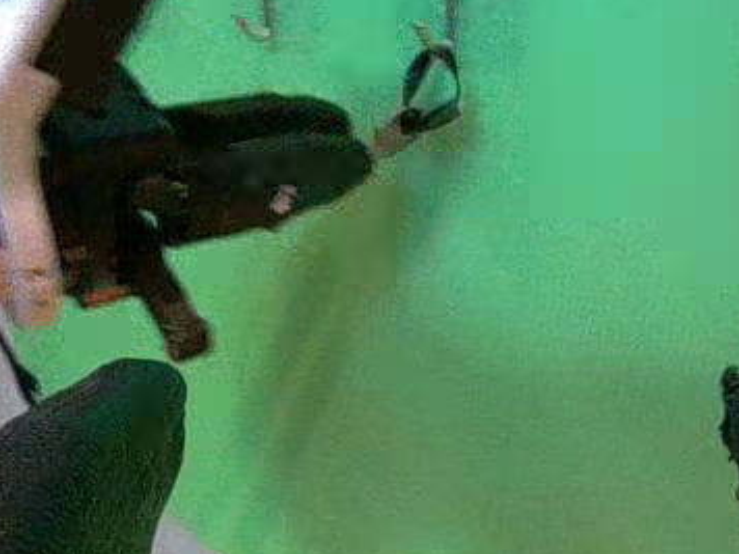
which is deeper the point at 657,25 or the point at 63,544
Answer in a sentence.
As for the point at 657,25 and the point at 63,544, the farther away is the point at 657,25.
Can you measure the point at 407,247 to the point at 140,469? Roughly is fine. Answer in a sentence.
The point at 407,247 and the point at 140,469 sit about 22cm from each other.
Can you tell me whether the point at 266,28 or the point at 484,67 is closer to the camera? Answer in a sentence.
Looking at the point at 266,28 and the point at 484,67, what sits nearer the lens is the point at 484,67.
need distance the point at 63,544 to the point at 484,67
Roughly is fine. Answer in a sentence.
From the point at 63,544 to the point at 484,67 it is 22cm.
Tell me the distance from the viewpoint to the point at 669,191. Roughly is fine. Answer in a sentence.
The depth at the point at 669,191 is 23cm.
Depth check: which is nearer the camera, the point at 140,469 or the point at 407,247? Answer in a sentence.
Between the point at 407,247 and the point at 140,469, the nearer to the camera turns out to be the point at 140,469.
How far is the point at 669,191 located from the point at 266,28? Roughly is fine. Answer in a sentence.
Between the point at 669,191 and the point at 266,28, the distance is 16cm.
